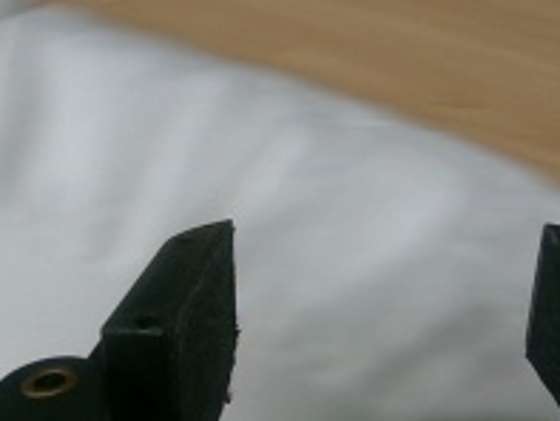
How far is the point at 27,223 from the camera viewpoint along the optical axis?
0.253 metres

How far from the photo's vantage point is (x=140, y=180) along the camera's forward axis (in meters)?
0.261

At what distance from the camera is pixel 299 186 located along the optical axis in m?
0.248

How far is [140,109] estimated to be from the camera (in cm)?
29.2

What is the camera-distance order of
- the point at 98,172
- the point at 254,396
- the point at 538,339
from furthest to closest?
1. the point at 98,172
2. the point at 254,396
3. the point at 538,339

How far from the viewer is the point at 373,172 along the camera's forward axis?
0.817 feet

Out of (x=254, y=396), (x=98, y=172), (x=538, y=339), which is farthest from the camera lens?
(x=98, y=172)

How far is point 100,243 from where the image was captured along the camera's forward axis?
0.241 meters

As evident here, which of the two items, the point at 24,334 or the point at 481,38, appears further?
the point at 481,38

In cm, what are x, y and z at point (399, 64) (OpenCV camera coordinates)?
(5.7, -6.9, 29.3)

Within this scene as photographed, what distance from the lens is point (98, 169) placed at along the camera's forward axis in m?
0.269

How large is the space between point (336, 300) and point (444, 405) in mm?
51

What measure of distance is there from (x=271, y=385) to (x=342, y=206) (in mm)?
78

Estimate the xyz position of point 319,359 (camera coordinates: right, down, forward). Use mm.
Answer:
(13, 48, 196)

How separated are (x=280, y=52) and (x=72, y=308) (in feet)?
0.523

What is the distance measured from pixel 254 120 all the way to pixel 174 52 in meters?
0.070

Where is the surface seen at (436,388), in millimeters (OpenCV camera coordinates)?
(48, 55, 185)

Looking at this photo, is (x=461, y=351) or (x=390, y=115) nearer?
(x=461, y=351)

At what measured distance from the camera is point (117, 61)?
31.7cm

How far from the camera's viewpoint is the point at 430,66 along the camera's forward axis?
11.37 inches

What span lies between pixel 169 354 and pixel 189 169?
195 mm

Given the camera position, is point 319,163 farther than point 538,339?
Yes

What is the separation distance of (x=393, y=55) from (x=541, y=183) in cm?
10.1
